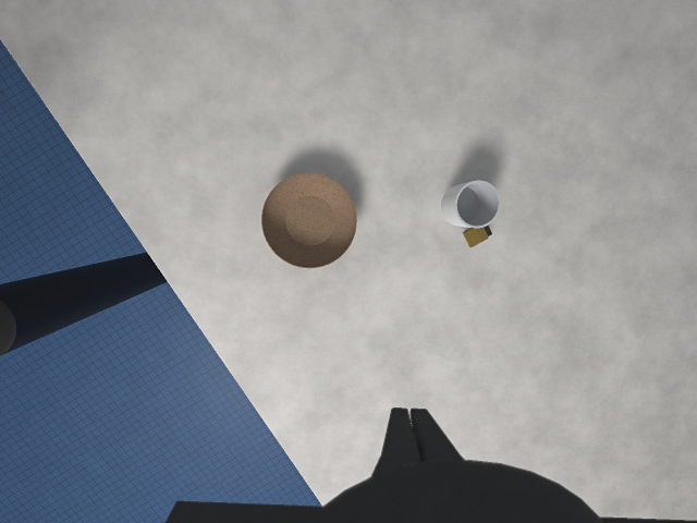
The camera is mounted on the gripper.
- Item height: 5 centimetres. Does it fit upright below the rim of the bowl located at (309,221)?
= No.
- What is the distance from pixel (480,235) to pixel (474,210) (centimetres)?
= 4
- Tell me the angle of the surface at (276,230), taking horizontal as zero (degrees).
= 45
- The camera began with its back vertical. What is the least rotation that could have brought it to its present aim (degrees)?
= 81
